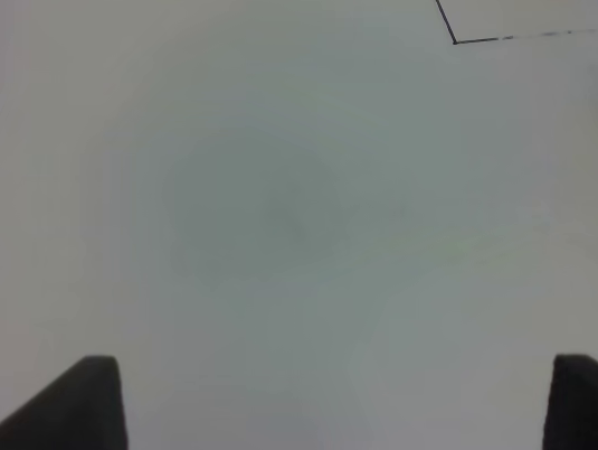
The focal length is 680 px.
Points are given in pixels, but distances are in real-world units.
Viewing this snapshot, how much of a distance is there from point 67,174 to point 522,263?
29.9 cm

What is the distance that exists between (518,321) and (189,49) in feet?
1.034

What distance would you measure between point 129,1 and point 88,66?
0.079m

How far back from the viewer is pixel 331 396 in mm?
368

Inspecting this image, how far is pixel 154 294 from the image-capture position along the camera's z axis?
1.332 feet

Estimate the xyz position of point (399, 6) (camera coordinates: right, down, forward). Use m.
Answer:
(0.082, -0.179, 0.553)

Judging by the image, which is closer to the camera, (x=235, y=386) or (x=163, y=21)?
(x=235, y=386)

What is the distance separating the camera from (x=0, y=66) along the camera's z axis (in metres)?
0.520

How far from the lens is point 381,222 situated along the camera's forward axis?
1.418 ft

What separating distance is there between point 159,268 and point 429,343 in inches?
6.56

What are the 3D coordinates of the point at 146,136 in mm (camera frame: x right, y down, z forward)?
(-106, -62, 477)

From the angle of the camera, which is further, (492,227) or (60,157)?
(60,157)

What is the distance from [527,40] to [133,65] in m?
0.305

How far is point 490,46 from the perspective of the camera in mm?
524

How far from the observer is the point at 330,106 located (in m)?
0.491

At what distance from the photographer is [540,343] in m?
0.383

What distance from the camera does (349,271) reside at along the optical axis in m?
0.412

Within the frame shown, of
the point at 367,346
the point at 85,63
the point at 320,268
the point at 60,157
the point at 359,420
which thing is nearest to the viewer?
the point at 359,420

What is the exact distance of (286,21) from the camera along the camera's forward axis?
54.4 cm

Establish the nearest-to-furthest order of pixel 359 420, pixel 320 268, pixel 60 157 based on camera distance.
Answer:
pixel 359 420
pixel 320 268
pixel 60 157

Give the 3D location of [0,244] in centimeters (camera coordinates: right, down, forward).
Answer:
(-18.4, 1.2, 42.8)

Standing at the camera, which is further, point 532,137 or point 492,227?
point 532,137

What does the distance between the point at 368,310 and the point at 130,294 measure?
0.460 feet
